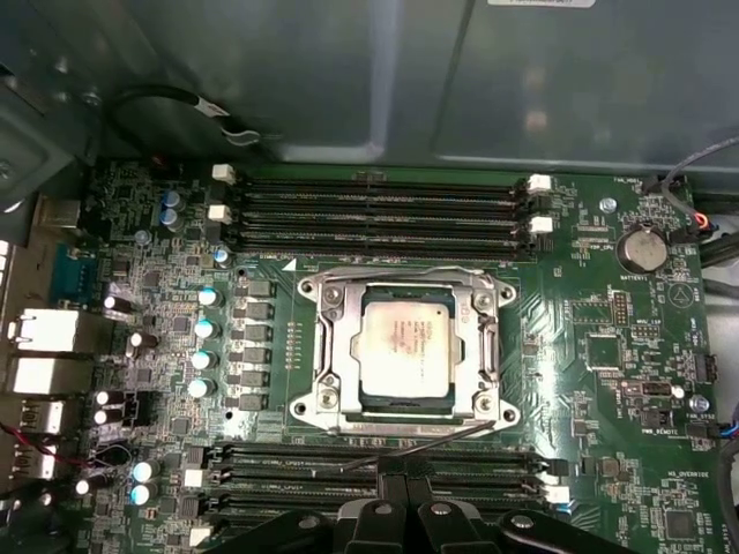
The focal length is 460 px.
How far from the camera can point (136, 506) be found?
19.8 cm

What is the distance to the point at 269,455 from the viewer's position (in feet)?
0.654

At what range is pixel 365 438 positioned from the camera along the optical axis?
203mm

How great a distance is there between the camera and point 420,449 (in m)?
0.201

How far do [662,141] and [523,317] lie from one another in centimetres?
9.9

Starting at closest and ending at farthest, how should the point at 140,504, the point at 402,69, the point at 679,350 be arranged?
the point at 402,69
the point at 140,504
the point at 679,350

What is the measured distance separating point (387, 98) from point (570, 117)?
7.5 cm

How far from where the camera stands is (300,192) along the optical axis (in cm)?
22.3

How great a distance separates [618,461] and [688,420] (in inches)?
1.52

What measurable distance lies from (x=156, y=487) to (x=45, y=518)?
1.79 inches

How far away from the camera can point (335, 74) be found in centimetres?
16.7

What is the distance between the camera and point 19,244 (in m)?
0.186

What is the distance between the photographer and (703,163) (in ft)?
0.715

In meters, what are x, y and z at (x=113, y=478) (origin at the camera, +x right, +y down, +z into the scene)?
(-0.112, 0.086, 0.199)

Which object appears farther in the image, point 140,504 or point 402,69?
point 140,504

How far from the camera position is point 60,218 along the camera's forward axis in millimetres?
196

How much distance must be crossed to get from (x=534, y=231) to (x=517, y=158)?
4.0 centimetres

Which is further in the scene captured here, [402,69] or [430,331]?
[430,331]

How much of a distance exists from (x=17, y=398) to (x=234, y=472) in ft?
0.306

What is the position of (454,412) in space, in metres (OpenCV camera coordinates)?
(0.038, 0.056, 0.200)

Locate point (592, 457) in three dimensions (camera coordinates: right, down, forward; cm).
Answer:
(10.0, 7.8, 20.2)

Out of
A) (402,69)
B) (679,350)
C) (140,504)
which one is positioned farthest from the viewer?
(679,350)

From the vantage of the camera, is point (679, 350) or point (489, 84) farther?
point (679, 350)
